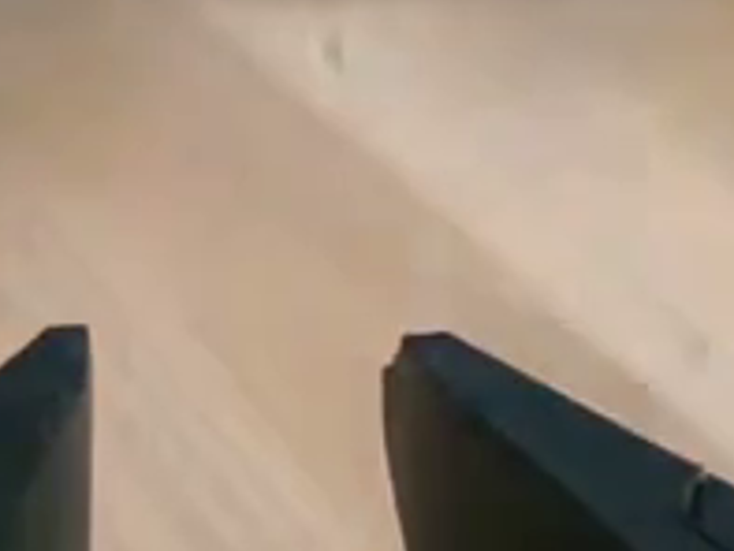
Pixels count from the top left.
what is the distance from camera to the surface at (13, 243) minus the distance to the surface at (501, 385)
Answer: 9.8 cm farther.
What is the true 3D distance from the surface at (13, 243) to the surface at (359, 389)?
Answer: Around 6.3 cm, point to point.
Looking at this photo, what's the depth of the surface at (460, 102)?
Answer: It's about 23.9 cm away.
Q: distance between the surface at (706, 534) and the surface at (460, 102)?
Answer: Close to 17.2 cm.
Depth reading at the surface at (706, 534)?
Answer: I'd say 7.4 cm.
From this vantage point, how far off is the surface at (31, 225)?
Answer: It's 19.9 cm away.
